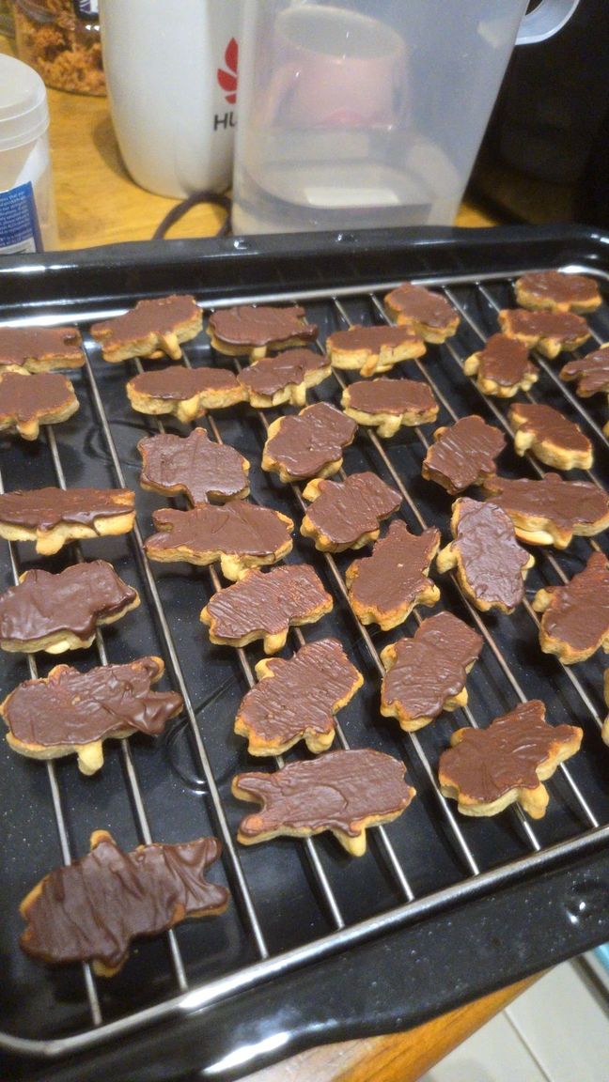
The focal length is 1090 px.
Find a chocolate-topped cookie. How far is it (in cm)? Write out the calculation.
Pixel: (117, 899)
Edge pixels: (20, 940), (219, 854)
Size in the image = sqrt((219 - 20)**2 + (940 - 854)**2) = 217 px
Real size ~ 6.3 cm
Depth = focal length * real size / size in the image = 1090 * 6.3 / 217 = 31.6 cm
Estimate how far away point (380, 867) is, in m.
0.34
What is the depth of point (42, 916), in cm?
31.2
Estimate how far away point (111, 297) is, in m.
0.45
